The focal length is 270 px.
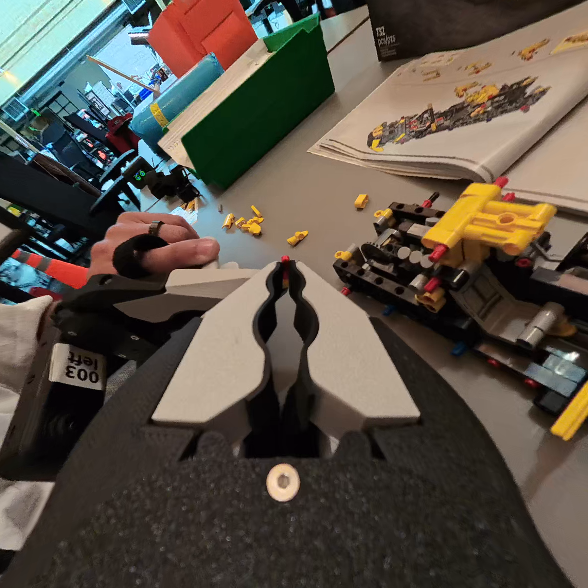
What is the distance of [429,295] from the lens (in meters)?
0.143

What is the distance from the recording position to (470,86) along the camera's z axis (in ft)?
0.927

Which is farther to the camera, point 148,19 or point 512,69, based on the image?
point 148,19

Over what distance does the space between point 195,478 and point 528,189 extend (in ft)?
0.826

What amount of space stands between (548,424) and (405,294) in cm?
8.6

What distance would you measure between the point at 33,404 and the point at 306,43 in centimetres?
53.9

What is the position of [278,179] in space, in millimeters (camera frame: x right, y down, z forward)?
(-23, -169, 400)

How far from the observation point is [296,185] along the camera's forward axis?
0.364 metres

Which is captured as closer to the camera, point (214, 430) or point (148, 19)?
point (214, 430)

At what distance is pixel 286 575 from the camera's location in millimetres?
40

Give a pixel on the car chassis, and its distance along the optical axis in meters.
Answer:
(456, 285), 0.133 meters

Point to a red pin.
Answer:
(285,259)

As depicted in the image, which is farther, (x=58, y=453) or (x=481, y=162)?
(x=481, y=162)

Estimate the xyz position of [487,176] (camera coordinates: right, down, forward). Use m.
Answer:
(0.141, -0.086, 0.202)

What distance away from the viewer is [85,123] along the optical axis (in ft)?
8.251

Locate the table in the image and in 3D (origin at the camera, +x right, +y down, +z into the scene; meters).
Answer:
(297, 186), at (0.005, -0.142, 0.361)

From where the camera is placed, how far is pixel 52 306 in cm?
33.8

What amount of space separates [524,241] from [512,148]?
140mm

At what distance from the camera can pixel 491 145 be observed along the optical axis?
212 millimetres

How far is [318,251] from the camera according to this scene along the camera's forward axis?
10.62 inches
